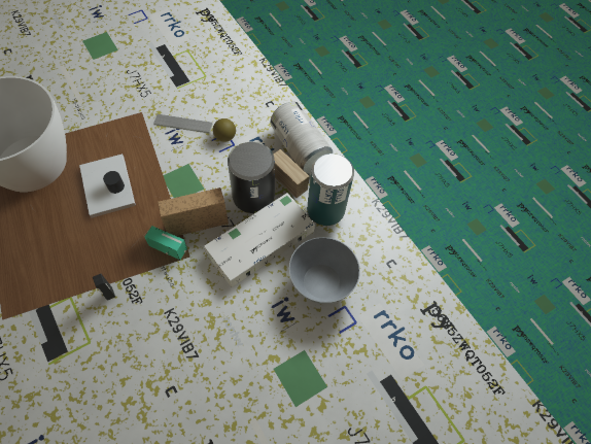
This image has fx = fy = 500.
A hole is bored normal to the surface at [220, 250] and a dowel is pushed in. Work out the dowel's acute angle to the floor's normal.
About 0 deg
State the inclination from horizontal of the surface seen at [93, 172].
About 0 deg
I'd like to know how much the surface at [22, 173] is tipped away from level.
About 80 deg
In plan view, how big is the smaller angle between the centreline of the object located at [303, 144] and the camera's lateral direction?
About 61 deg
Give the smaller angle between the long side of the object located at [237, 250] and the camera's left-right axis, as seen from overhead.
About 38 deg
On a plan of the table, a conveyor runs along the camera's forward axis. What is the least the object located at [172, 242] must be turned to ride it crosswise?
About 24 deg
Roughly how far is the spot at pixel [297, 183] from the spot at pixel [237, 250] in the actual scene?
About 153 mm
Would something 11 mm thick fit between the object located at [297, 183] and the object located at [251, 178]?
Yes
